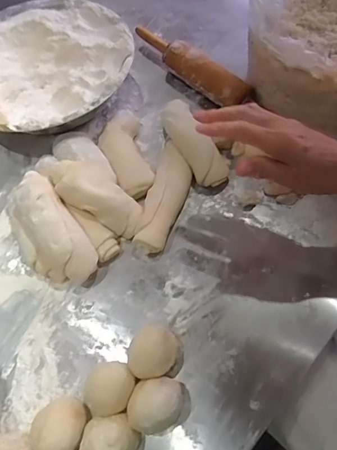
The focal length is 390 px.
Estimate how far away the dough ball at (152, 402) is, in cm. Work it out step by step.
Endpoints: (126, 406), (184, 406)
Real size ≈ 6.1 cm
Size in pixels = 184 − 126 = 58 px
Depth = focal length × real size ÷ size in pixels = 390 × 6.1 ÷ 58 = 41.0 cm
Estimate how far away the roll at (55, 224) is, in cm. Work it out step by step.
Endpoints: (15, 187), (82, 285)
Real size ≈ 15.4 cm
Size in pixels = √((82 − 15)² + (285 − 187)²) = 119 px
Depth = focal length × real size ÷ size in pixels = 390 × 15.4 ÷ 119 = 50.5 cm
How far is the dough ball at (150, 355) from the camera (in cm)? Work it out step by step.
Endpoints: (153, 323), (153, 378)
Real size ≈ 6.3 cm
Size in pixels = 378 − 323 = 55 px
Depth = focal length × real size ÷ size in pixels = 390 × 6.3 ÷ 55 = 44.7 cm
